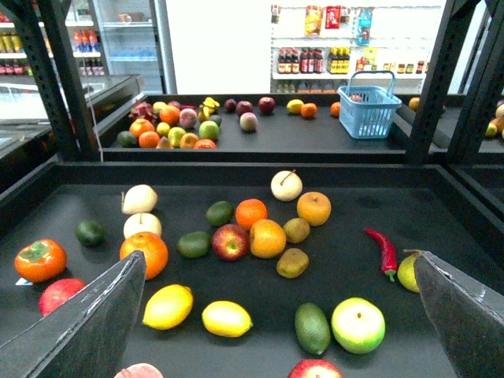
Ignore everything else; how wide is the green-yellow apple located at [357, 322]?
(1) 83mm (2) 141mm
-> (1)
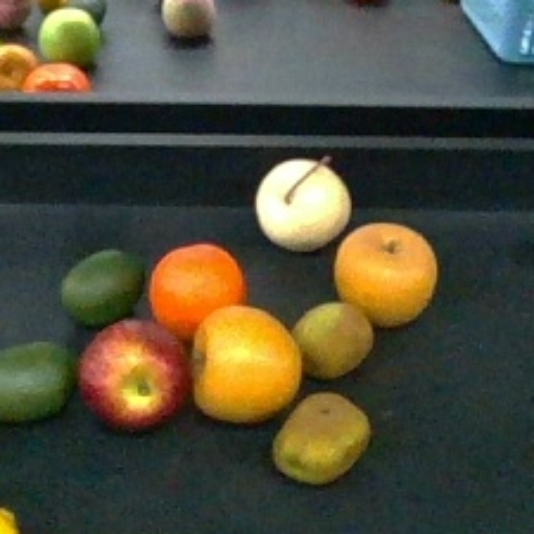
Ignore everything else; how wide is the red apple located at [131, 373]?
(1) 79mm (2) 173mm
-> (1)
